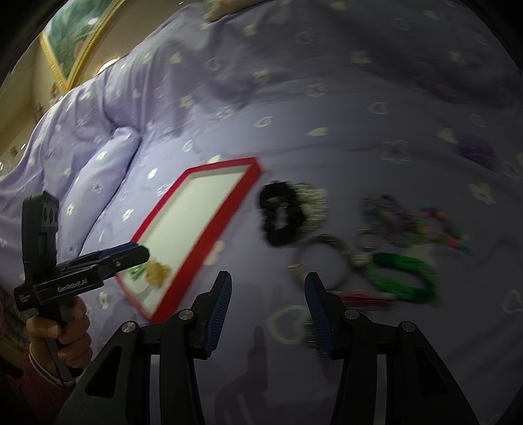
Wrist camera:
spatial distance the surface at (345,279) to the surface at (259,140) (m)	0.312
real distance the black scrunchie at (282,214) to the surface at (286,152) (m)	0.146
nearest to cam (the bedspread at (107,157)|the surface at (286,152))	surface at (286,152)
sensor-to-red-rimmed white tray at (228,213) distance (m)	0.278
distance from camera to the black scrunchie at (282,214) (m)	0.232
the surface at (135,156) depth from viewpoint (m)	0.667
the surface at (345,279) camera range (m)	0.173
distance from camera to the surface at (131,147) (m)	0.642
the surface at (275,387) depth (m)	0.125
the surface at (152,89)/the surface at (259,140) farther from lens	surface at (152,89)
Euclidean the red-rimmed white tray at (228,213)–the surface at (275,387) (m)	0.222
